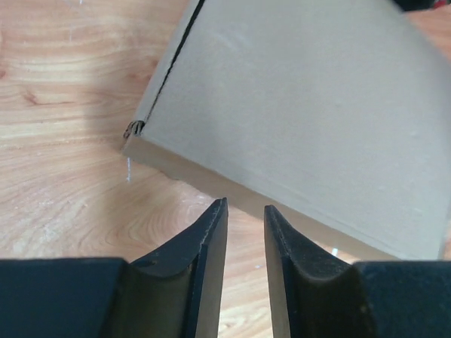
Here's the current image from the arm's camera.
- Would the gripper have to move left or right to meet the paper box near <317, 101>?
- Right.
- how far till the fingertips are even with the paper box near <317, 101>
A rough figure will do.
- Close to 7 centimetres.
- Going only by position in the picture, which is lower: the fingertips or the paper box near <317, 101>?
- The fingertips are lower in the picture.
